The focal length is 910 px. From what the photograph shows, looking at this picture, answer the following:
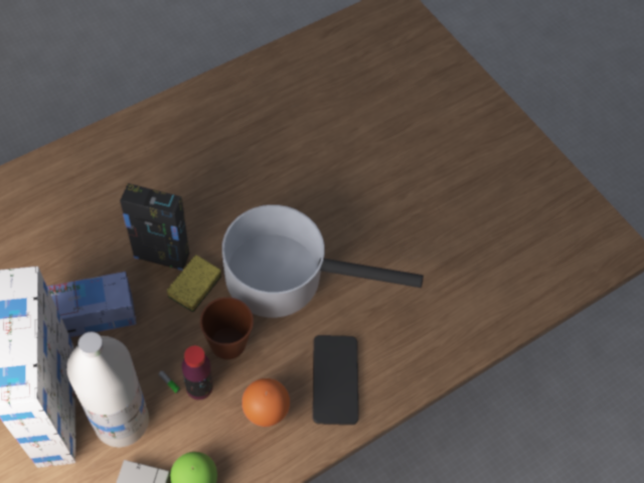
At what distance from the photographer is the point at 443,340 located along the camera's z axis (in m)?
1.546

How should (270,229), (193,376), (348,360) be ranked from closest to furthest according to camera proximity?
(193,376)
(348,360)
(270,229)

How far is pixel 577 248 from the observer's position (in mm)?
1654

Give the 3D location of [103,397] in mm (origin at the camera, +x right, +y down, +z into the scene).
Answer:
(-299, 214, 1227)

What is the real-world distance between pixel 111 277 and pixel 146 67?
1.310 m

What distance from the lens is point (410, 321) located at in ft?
5.118

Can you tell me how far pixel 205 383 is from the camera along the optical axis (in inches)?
55.76

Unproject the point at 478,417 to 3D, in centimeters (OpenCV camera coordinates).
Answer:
(37.3, 41.9, 217.9)

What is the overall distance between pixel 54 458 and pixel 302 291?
0.468 m

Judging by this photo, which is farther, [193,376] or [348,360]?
[348,360]

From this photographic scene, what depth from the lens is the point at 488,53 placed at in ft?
9.034

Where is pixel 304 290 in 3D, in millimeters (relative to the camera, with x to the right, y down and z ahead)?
(-29, 81, 1496)

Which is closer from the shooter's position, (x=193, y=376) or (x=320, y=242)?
(x=193, y=376)

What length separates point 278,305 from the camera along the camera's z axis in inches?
59.24

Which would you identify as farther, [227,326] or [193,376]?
[227,326]

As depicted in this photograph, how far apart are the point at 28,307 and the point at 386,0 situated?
107.7 cm

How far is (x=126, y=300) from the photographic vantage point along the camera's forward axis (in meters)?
1.465

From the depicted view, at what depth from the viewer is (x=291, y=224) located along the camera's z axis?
1.585m

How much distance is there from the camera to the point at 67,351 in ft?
4.693

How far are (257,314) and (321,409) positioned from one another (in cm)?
20.0

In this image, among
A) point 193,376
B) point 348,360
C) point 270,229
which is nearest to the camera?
point 193,376

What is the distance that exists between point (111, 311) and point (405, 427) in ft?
3.074

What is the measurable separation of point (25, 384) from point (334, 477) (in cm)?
107.1
